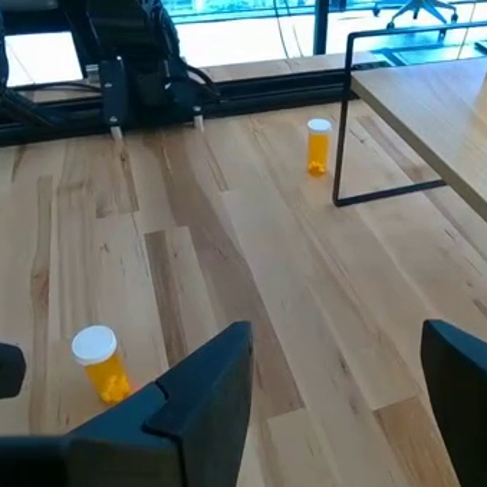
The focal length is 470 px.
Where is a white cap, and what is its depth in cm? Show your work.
Pixel: (95, 339)
Endpoints: (71, 348), (115, 341)
Apparent size = √((115 − 71)² + (348 − 341)²) = 45 px
Real size ≈ 2.7 cm
Depth = focal length × real size ÷ apparent size = 470 × 2.7 ÷ 45 = 28.2 cm
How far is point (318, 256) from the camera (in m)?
0.45
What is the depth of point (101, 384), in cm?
31.7
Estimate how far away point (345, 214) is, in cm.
49.9
